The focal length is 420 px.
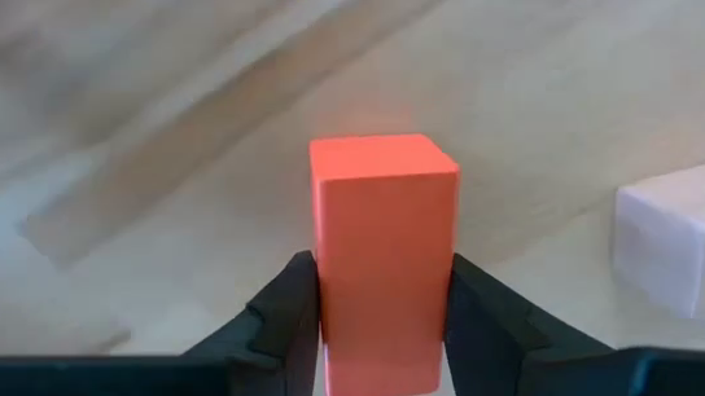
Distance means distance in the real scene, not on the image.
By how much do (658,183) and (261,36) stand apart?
119 millimetres

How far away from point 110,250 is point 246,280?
1.43 inches

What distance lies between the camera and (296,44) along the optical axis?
0.318ft

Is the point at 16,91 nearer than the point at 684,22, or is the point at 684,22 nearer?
the point at 16,91

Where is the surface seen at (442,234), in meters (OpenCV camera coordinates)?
(0.019, 0.008, 0.089)

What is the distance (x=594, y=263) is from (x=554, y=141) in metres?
0.05

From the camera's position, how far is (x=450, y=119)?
0.361ft

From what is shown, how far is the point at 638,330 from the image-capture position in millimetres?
152

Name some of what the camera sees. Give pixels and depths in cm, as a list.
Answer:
- orange block (382,258): 8.9 cm

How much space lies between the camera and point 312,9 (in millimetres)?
95

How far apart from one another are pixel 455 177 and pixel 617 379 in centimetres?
4.8

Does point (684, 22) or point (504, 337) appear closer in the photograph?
point (504, 337)

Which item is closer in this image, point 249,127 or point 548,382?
point 548,382

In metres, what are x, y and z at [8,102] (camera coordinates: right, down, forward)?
(-0.077, -0.021, 0.091)

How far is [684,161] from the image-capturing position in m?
0.13

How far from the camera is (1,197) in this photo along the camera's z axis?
0.322 ft

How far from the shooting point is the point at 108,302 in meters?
0.11

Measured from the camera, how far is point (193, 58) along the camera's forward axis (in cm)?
9.4
